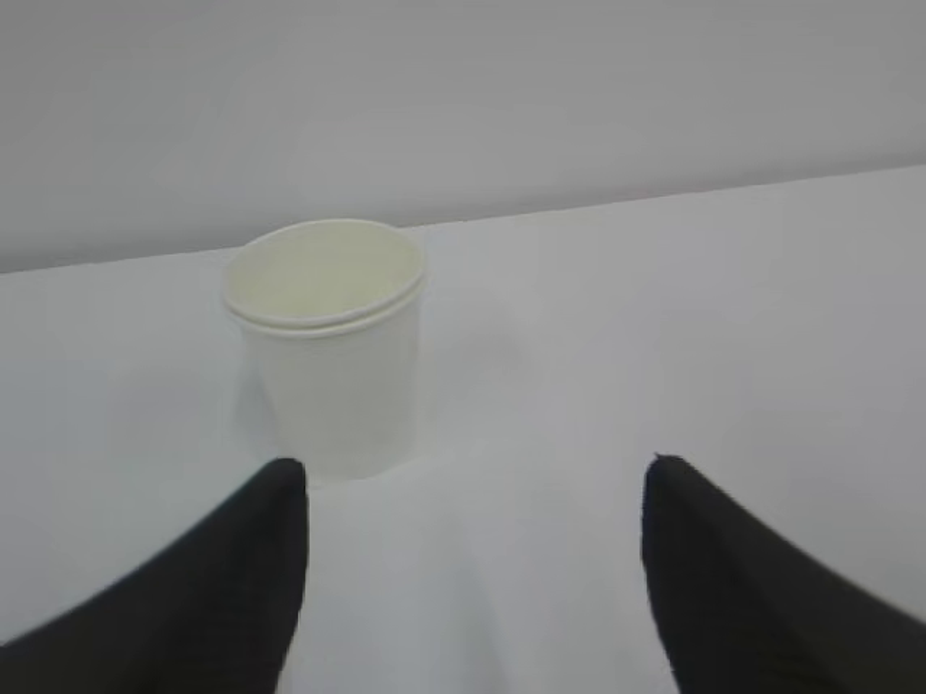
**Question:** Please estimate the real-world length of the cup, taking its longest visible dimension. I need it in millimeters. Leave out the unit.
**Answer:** 102

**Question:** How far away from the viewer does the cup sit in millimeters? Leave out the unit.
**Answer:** 235

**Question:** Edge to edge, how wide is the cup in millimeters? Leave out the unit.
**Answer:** 59

